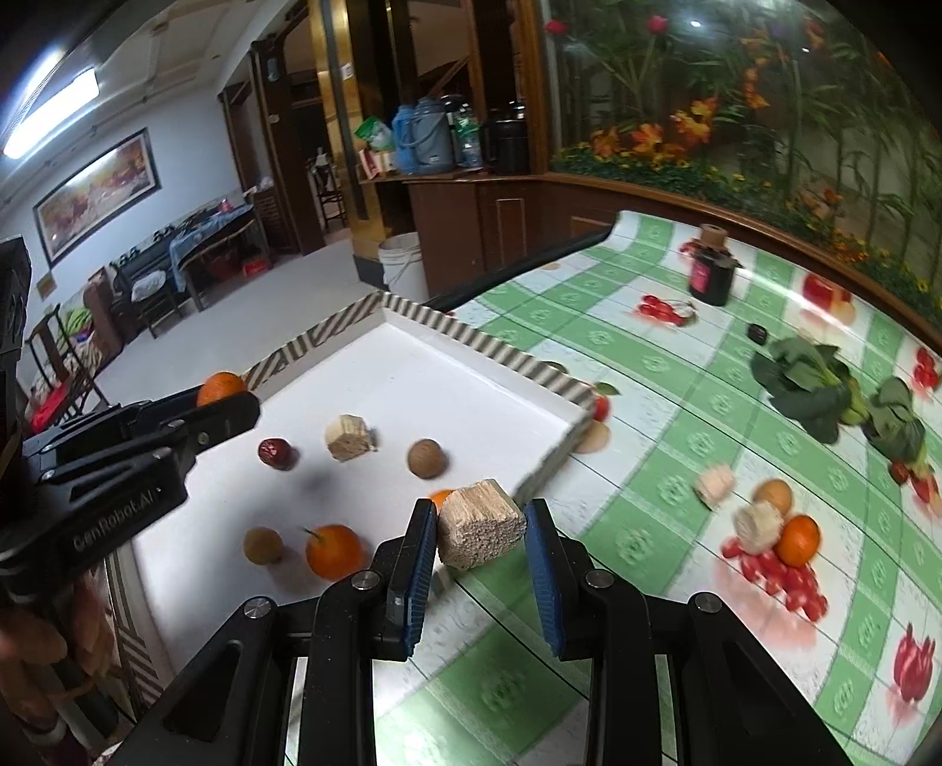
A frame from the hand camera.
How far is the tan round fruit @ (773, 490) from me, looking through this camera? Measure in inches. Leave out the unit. 6.4
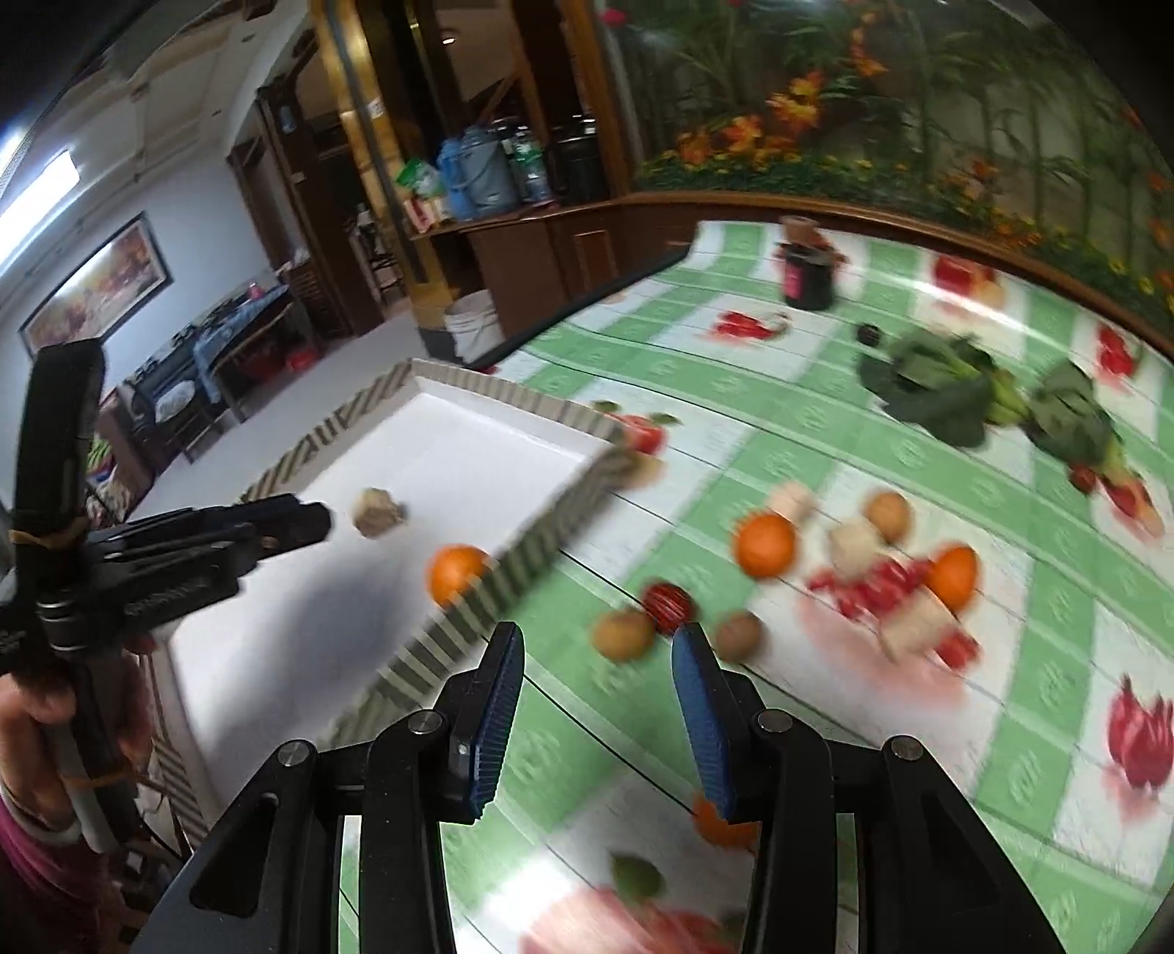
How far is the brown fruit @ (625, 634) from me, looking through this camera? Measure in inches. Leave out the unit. 6.9
